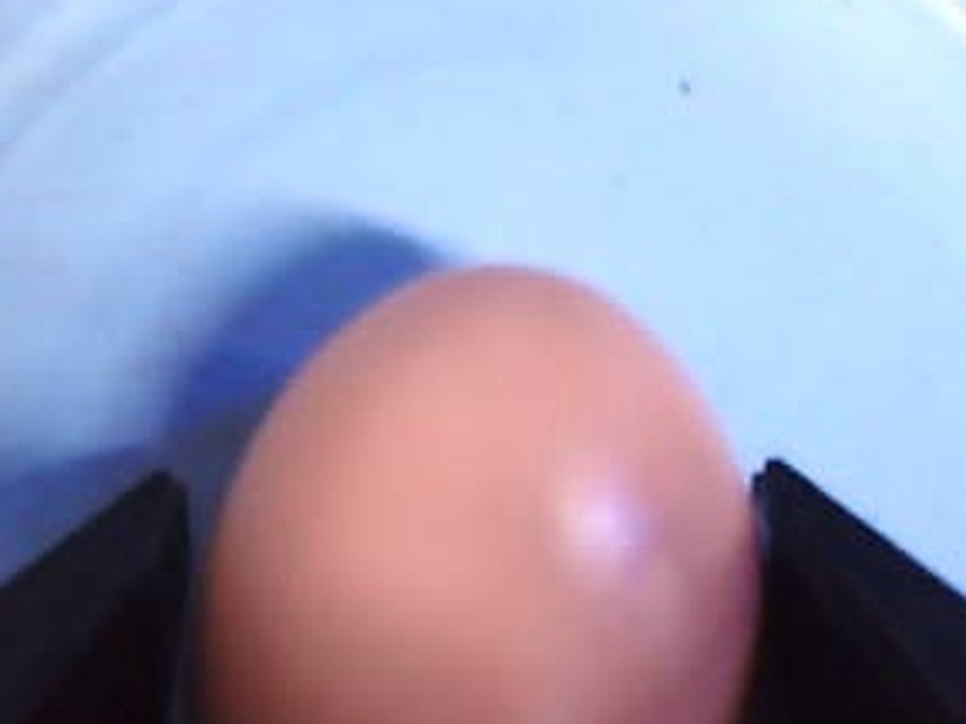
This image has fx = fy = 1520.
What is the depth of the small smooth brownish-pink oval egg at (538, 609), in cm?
10.5
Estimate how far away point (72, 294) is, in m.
0.139
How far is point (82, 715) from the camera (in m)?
0.096
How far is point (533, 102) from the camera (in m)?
0.158
